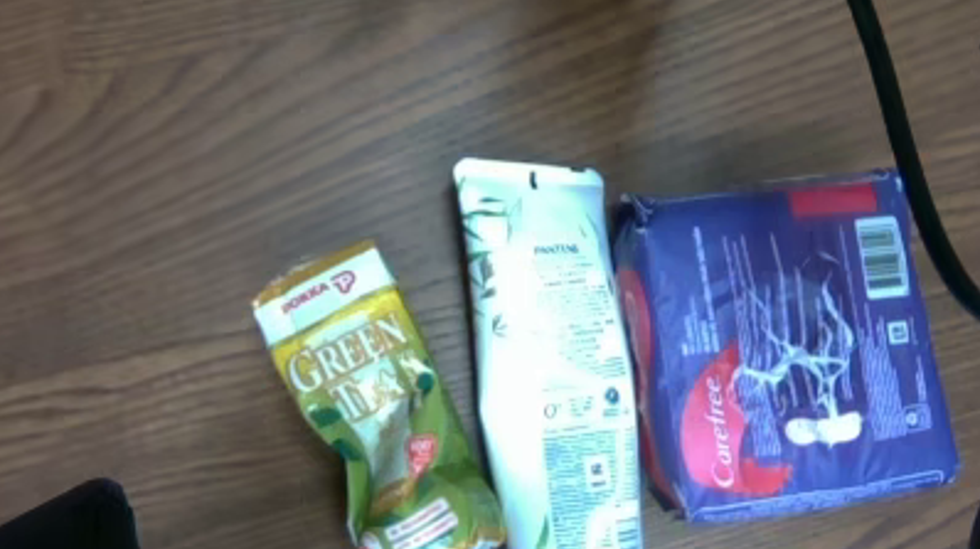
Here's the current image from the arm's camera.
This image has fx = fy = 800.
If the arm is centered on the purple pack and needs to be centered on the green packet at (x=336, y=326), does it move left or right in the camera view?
Left

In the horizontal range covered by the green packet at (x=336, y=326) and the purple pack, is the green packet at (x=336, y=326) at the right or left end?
Left

